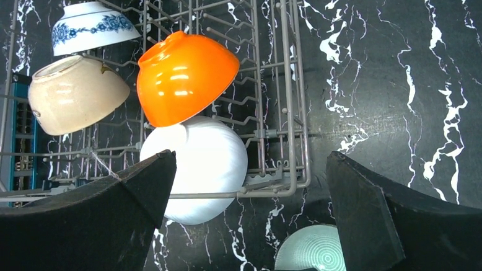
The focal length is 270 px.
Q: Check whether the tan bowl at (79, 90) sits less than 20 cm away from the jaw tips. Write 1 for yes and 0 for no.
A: 0
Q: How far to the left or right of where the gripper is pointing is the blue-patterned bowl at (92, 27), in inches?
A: 8.3 in left
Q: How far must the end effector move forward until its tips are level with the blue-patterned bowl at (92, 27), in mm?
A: 237 mm
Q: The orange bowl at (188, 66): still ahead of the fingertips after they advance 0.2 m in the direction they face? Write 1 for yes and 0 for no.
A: 0
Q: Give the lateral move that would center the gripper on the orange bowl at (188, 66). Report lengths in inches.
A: 2.4 in left
